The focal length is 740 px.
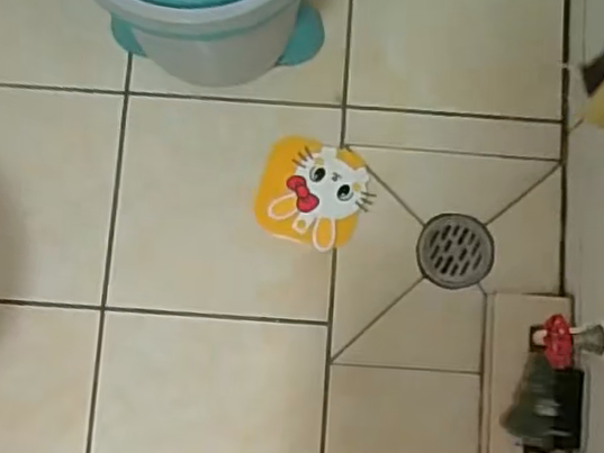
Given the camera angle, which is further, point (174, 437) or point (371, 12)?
point (371, 12)

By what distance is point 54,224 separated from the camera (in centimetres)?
103.0

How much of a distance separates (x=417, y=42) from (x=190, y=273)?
0.47 metres

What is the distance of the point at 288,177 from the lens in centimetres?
104.7

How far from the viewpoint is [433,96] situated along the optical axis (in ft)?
3.59

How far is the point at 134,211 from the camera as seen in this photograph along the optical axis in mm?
1044

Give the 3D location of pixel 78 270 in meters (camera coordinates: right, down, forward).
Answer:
(-0.310, 0.061, 1.019)

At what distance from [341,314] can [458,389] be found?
187 mm

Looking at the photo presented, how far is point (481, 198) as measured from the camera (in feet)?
3.47

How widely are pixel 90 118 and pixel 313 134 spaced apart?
0.32 metres

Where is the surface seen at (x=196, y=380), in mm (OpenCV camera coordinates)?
(-143, 209, 988)

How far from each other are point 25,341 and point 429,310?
0.55 m

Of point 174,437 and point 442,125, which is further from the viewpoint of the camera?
point 442,125

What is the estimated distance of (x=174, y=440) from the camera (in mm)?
971

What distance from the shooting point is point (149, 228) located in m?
1.04

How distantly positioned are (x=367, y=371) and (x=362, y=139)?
32.9cm

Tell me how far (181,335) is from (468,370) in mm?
392

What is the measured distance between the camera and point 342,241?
1028 mm

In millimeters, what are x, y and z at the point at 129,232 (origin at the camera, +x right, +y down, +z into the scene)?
(-242, 9, 1040)

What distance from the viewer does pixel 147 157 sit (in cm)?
105.4

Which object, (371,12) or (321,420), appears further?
(371,12)
